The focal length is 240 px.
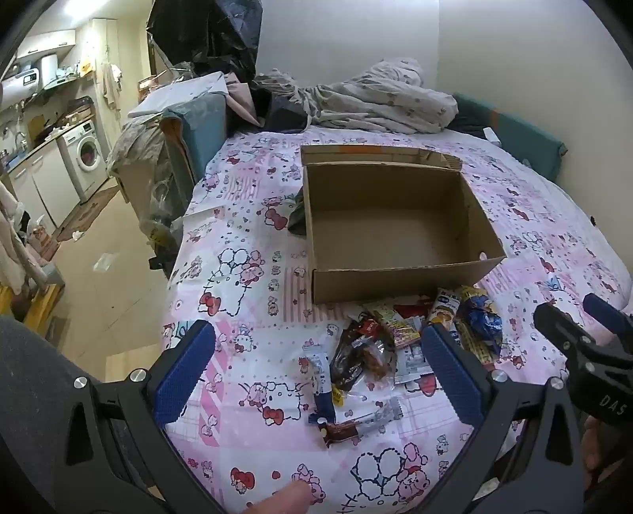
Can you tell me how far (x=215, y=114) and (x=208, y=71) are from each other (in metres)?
0.43

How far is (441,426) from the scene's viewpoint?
7.63 inches

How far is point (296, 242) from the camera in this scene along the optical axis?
1.392 feet

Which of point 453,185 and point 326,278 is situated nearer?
point 326,278

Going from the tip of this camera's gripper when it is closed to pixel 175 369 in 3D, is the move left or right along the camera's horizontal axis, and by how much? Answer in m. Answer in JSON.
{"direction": "left", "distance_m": 0.051}

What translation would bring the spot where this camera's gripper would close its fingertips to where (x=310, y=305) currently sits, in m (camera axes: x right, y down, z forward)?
(-0.010, 0.037, 0.203)

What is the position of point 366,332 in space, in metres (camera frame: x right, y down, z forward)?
(0.058, 0.095, 0.279)

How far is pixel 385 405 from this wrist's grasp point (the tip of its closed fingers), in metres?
0.17

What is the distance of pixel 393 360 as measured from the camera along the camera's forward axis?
263 mm

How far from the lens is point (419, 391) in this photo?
0.766ft

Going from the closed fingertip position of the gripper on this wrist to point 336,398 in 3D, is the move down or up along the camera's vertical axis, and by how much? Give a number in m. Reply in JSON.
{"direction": "down", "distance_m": 0.124}

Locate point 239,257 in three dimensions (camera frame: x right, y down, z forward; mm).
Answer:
(-132, 6, 394)

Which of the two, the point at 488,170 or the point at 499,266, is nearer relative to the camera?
the point at 499,266

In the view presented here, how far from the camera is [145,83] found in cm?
205.4

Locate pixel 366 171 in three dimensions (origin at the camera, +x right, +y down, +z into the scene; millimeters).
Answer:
(76, -129, 365)

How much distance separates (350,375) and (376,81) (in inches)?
47.67

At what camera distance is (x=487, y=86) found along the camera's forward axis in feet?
3.21

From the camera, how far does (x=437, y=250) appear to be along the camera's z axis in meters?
0.39

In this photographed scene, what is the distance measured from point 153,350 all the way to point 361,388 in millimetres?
622

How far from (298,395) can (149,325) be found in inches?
33.65

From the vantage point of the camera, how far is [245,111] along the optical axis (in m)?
0.85

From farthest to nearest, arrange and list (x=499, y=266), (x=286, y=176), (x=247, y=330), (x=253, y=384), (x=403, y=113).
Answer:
1. (x=403, y=113)
2. (x=286, y=176)
3. (x=499, y=266)
4. (x=247, y=330)
5. (x=253, y=384)

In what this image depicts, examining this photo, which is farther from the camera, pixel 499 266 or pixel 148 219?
pixel 148 219

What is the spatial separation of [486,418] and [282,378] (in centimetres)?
24.5

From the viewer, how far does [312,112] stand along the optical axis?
1076 mm

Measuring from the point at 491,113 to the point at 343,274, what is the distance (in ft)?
4.75

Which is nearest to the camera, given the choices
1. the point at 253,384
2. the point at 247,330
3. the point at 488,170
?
the point at 253,384
